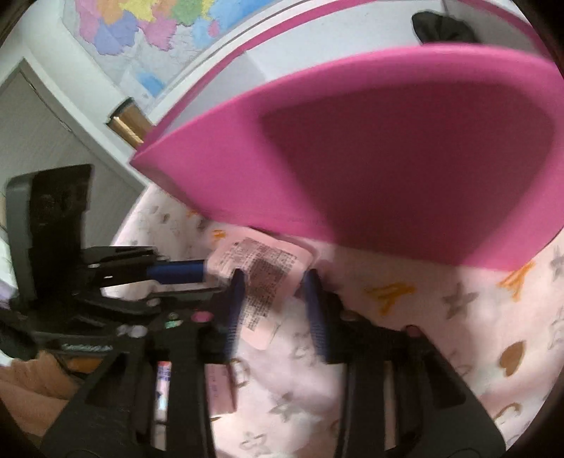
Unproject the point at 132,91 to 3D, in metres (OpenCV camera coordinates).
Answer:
(-0.453, -0.416, 0.490)

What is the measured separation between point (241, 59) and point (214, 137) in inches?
10.35

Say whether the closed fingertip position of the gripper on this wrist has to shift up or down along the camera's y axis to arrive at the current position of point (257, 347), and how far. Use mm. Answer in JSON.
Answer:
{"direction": "down", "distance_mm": 40}

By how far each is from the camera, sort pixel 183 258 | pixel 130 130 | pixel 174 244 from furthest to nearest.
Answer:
1. pixel 130 130
2. pixel 174 244
3. pixel 183 258

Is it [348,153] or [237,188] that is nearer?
[348,153]

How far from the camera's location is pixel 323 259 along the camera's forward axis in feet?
0.42

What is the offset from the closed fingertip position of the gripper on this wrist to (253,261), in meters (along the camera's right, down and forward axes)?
(-0.014, -0.011, 0.009)

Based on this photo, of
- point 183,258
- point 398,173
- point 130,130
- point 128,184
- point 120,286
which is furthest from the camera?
point 128,184

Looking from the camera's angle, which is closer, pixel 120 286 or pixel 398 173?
pixel 398 173

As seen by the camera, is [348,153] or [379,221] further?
[379,221]

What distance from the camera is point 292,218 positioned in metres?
0.12

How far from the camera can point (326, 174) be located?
7.2cm

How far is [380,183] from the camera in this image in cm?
6.3

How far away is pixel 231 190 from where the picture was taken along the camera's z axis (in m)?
0.12

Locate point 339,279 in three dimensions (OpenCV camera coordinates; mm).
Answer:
(37, 33, 117)

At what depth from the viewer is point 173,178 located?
14.4 cm

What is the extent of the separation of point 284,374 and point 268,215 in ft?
0.31

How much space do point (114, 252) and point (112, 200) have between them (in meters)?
1.36

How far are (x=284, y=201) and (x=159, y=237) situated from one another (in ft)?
0.78

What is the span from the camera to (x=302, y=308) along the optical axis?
0.388 ft

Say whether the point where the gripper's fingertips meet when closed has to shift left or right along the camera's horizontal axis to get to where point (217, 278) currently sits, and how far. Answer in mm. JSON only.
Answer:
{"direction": "left", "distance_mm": 41}

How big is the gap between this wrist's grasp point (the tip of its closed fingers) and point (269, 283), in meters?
0.004

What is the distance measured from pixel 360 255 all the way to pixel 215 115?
0.337ft

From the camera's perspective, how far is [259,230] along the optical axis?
17.1 centimetres

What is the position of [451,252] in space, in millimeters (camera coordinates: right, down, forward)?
(83, 14, 75)

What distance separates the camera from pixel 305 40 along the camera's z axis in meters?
0.20

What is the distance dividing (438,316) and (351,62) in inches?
4.23
